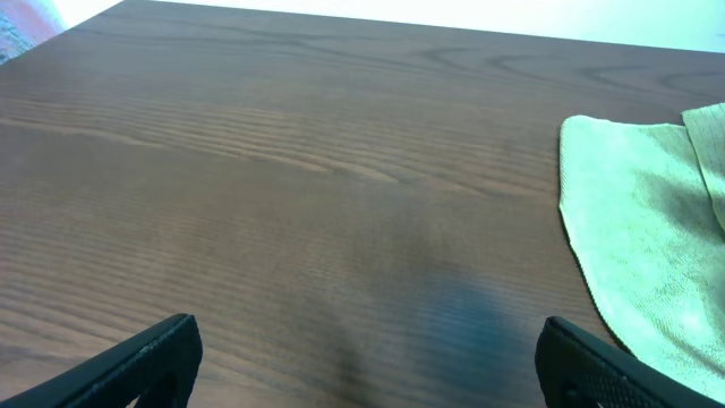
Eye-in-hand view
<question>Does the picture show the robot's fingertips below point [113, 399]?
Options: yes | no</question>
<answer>no</answer>
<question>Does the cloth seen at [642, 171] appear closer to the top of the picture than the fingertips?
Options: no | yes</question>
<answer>yes</answer>
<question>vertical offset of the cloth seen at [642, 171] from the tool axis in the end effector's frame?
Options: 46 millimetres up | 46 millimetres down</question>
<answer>46 millimetres down</answer>
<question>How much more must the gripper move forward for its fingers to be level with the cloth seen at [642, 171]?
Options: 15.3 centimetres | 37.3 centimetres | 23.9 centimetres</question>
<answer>23.9 centimetres</answer>
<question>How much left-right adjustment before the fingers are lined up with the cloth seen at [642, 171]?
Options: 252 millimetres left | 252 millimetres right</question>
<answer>252 millimetres right</answer>
